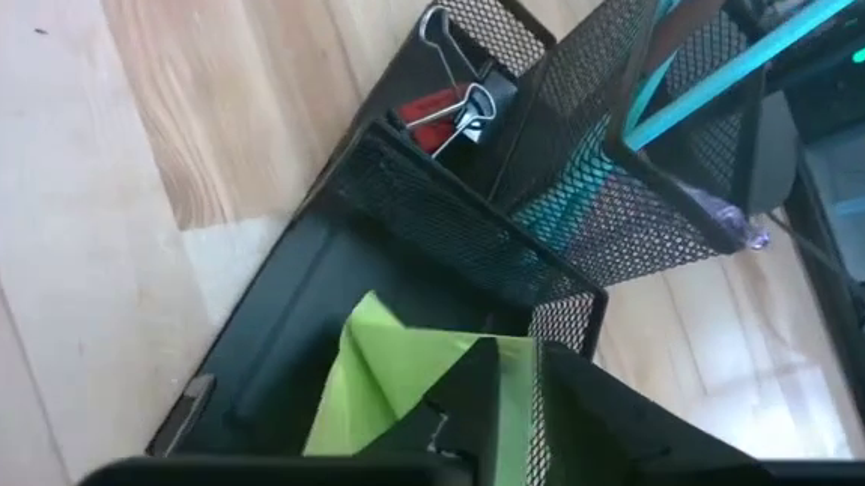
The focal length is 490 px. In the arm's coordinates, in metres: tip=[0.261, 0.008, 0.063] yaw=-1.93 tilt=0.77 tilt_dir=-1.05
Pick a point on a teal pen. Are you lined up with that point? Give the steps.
Teal pen: at (713, 83)
Where the gripper would land, going straight down: (380, 366)
Offset right in the image ~ 0.071 m
Offset up in the image ~ 0.089 m
Image right, in the arm's axes = (cos(yaw), sin(yaw)) = (cos(-1.93), sin(-1.93)) = (-0.352, -0.936)
Image up, in the arm's axes = (-sin(yaw), cos(yaw)) = (0.936, -0.352)
Move = offset right * image right + offset up * image up = 0.071 * (-0.352, -0.936) + 0.089 * (0.936, -0.352) = (0.058, -0.098) m
Target = tip + move = (0.261, 0.008) + (0.058, -0.098) = (0.319, -0.090) m
Distance to move = sqrt(0.058**2 + (-0.098)**2) = 0.114 m
Lined up (within 0.02 m)? 0.114 >= 0.02, so no
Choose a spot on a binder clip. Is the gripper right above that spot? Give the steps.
Binder clip: at (459, 60)
Where the gripper would land, going straight down: (380, 366)
Offset right in the image ~ 0.030 m
Offset up in the image ~ 0.138 m
Image right, in the arm's axes = (cos(yaw), sin(yaw)) = (cos(-1.93), sin(-1.93)) = (-0.352, -0.936)
Image up, in the arm's axes = (-sin(yaw), cos(yaw)) = (0.936, -0.352)
Move = offset right * image right + offset up * image up = 0.030 * (-0.352, -0.936) + 0.138 * (0.936, -0.352) = (0.119, -0.077) m
Target = tip + move = (0.261, 0.008) + (0.119, -0.077) = (0.380, -0.069) m
Distance to move = sqrt(0.119**2 + (-0.077)**2) = 0.142 m
Lined up (within 0.02 m)? 0.142 >= 0.02, so no
